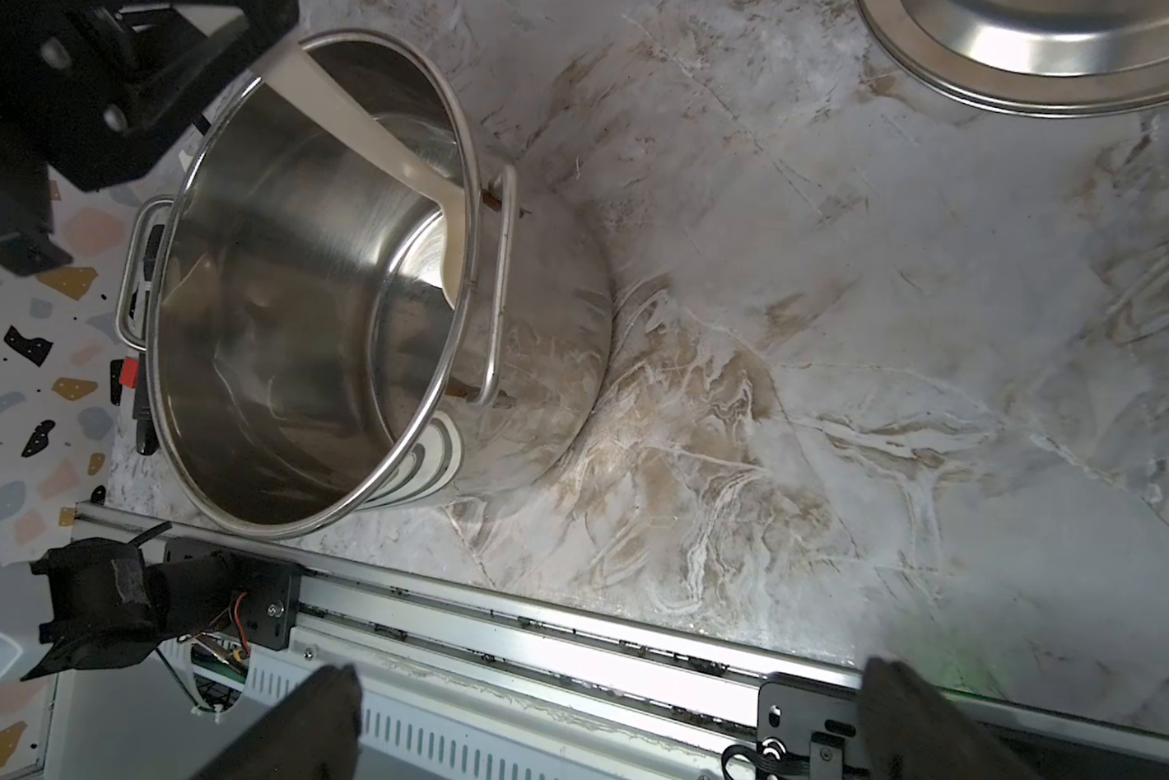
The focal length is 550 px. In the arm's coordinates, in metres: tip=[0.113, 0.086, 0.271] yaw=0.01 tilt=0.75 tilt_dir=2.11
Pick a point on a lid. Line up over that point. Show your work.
Lid: at (1033, 46)
Spot straight below the gripper: (805, 539)
Offset right in the image ≈ 0.133 m
Offset up in the image ≈ 0.254 m
Image right, in the arm's axes = (cos(yaw), sin(yaw)) = (cos(0.01), sin(0.01)) = (1.000, 0.010)
Image up, in the arm's axes = (-sin(yaw), cos(yaw)) = (-0.010, 1.000)
Move = offset right · image right + offset up · image up = 0.133 · (1.000, 0.010) + 0.254 · (-0.010, 1.000) = (0.130, 0.255) m
New position = tip + move = (0.113, 0.086) + (0.130, 0.255) = (0.243, 0.341) m
Distance to move = √(0.130² + 0.255²) = 0.286 m
Already lined up (within 0.02 m)? 0.286 ≥ 0.02, so no
